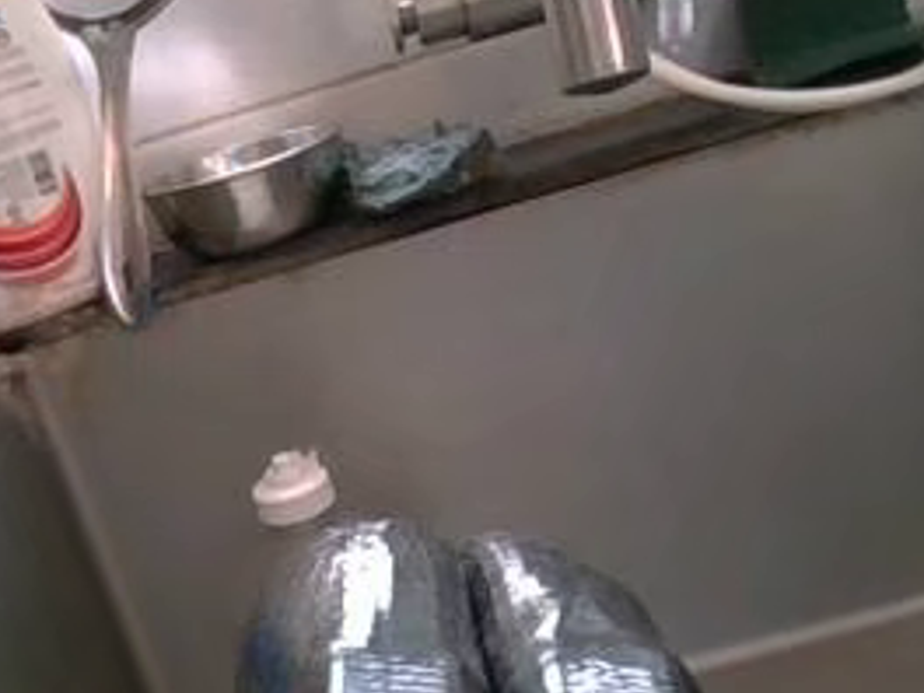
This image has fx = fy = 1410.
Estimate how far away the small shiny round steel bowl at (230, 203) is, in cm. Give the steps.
Physical span ≈ 7.5 cm
Edge pixels: (164, 225), (343, 166)
Span in pixels = √((343 − 164)² + (225 − 166)²) = 188 px
Depth = focal length × physical span / span in pixels = 1410 × 7.5 / 188 = 56.2 cm
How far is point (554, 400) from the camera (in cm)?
57.8
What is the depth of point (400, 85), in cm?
59.1
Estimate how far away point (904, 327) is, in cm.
56.8
